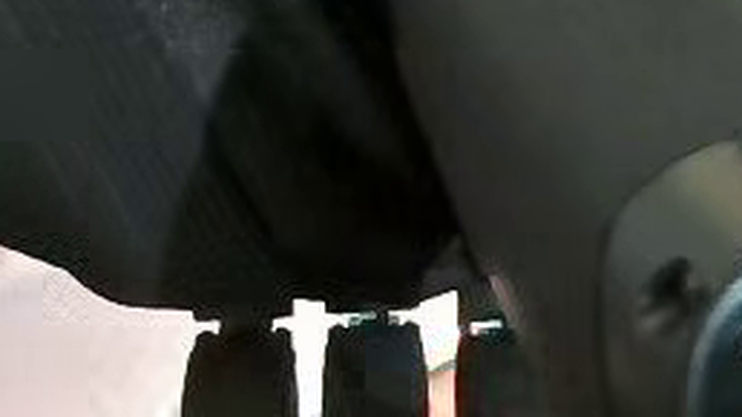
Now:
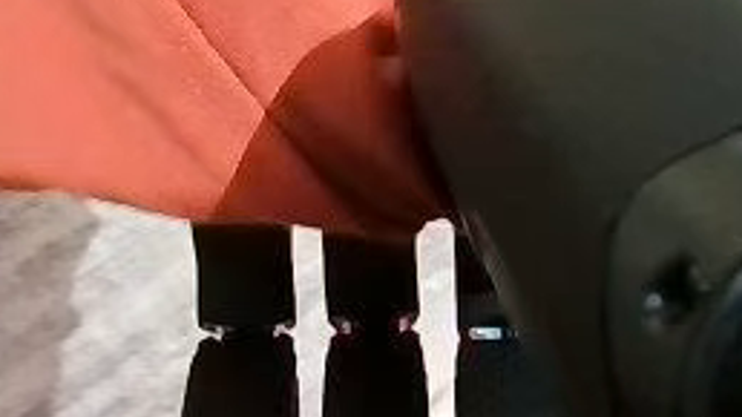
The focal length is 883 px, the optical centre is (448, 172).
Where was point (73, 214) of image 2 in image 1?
out of view
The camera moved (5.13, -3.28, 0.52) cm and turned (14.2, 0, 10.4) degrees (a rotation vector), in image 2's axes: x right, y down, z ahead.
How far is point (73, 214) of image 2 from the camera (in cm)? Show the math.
In image 1: out of view, so can't triangulate
Depth ≈ 90.8 cm
